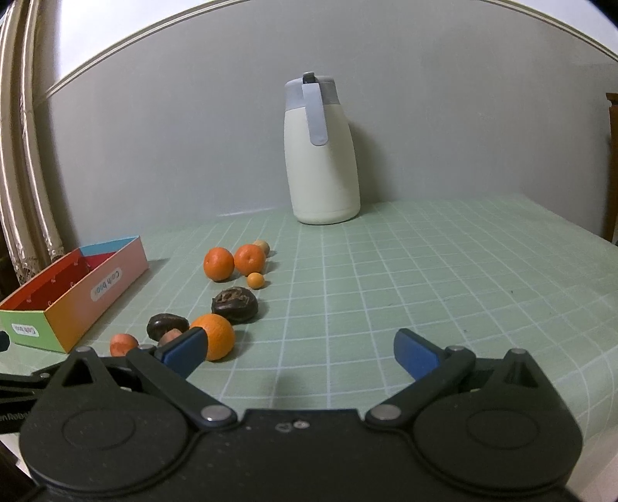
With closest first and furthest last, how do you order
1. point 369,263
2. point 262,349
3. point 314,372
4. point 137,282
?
point 314,372, point 262,349, point 369,263, point 137,282

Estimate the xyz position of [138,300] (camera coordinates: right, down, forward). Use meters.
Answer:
(-0.227, 0.052, 0.353)

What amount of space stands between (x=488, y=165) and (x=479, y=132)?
83 mm

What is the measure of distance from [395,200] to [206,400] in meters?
0.623

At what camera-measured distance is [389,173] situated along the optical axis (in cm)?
59.8

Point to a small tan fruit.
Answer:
(265,247)

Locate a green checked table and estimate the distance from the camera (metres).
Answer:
(425,270), 0.316 metres

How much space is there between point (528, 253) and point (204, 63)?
0.732 metres

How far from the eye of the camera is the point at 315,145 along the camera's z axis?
41.6cm

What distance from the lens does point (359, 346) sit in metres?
0.223

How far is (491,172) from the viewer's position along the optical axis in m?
0.566

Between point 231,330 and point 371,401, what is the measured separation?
125 mm

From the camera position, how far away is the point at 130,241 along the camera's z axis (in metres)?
0.437

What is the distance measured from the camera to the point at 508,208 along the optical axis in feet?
1.556

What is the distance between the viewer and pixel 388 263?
1.147 feet

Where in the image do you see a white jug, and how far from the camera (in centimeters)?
(323,154), 46.3 centimeters

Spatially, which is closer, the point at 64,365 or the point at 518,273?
the point at 64,365

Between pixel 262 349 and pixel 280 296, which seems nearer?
pixel 262 349

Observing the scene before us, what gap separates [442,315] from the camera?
0.237 m

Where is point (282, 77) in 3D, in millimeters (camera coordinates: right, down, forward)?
(-41, -403, 531)
